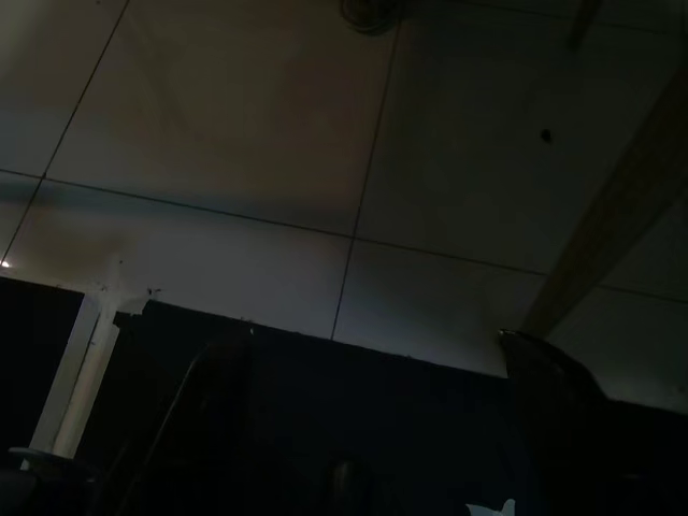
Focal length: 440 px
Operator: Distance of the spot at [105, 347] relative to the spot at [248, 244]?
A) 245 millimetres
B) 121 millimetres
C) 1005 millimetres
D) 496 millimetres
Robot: A
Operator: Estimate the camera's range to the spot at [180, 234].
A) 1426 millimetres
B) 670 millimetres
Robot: B
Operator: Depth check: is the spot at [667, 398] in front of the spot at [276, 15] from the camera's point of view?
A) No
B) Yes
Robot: B
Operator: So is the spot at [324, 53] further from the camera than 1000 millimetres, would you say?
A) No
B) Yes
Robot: A
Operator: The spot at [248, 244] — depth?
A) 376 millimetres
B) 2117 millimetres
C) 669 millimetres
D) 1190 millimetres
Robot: C
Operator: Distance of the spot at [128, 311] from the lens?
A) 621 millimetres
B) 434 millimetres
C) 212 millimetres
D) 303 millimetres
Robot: A
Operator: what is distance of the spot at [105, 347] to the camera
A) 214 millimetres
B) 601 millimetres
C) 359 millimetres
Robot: B
